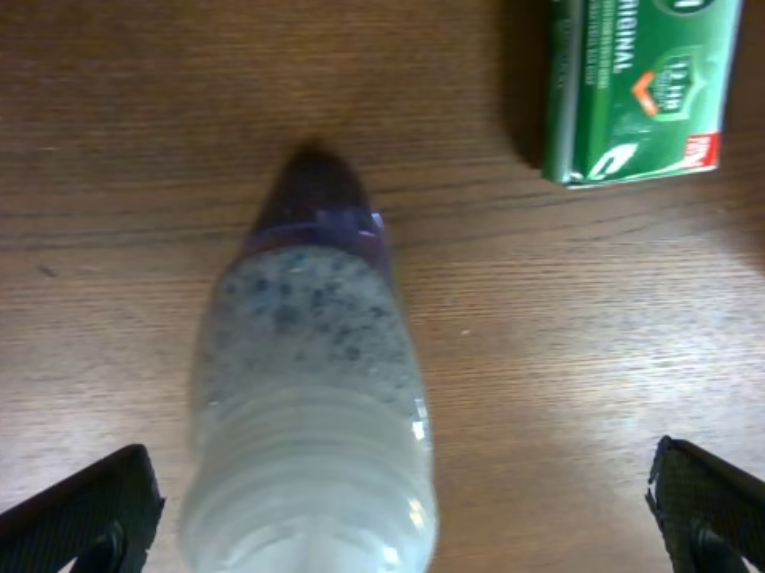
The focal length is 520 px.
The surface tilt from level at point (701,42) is 3°.
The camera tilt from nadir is 23°.
